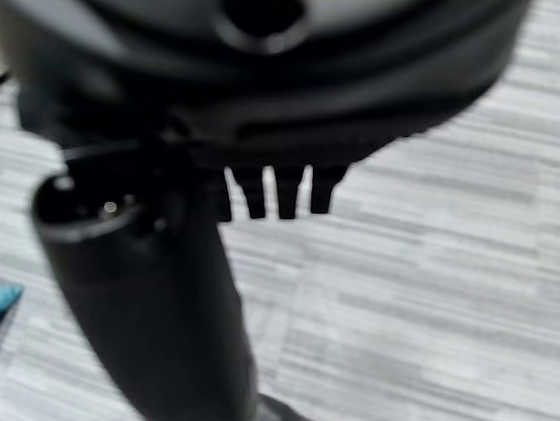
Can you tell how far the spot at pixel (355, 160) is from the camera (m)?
~0.076 m.
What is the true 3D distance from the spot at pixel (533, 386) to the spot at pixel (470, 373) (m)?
~0.111 m.
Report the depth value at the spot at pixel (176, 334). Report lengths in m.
~0.063 m.
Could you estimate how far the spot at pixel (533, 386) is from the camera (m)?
~0.471 m.
